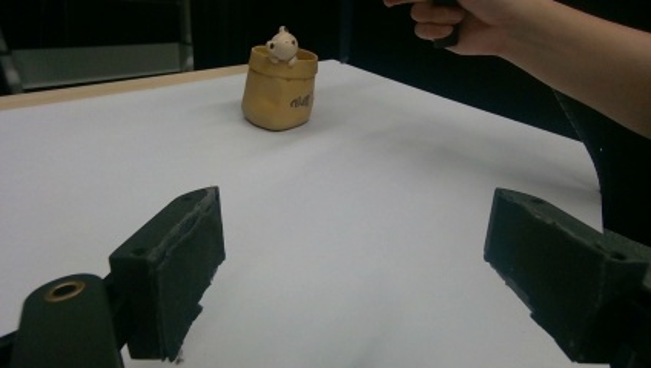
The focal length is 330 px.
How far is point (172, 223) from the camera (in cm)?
7.5
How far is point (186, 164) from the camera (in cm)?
29.1
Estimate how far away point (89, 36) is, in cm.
151.6
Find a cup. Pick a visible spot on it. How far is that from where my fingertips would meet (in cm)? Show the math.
Where the fingertips would meet: pixel (353, 206), depth ≈ 11.4 cm
Cup: pixel (280, 95), depth ≈ 35.2 cm
Ahead = object depth - fingertip depth = 35.2 - 11.4 = 23.8 cm
Right of the fingertips ≈ -5.8 cm
Down from the fingertips ≈ -10.1 cm
Distance = sqrt(ahead^2 + right^2 + down^2) = sqrt(23.8^2 + (-5.8)^2 + (-10.1)^2) = 26.5 cm
